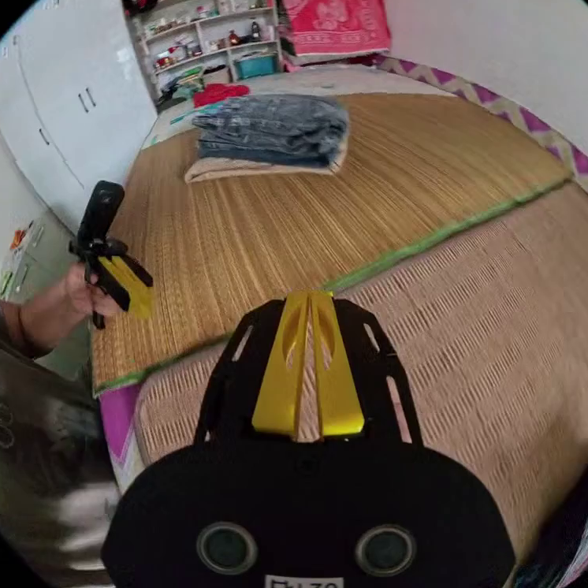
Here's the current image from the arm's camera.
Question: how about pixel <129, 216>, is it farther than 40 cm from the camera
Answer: yes

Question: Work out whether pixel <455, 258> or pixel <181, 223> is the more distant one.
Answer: pixel <181, 223>

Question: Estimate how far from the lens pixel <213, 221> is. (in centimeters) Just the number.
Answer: 60.4

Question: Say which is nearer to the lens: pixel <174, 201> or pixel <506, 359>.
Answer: pixel <506, 359>

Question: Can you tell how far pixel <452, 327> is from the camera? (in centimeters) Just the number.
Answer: 37.3

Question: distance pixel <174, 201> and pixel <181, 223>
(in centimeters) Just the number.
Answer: 15.4

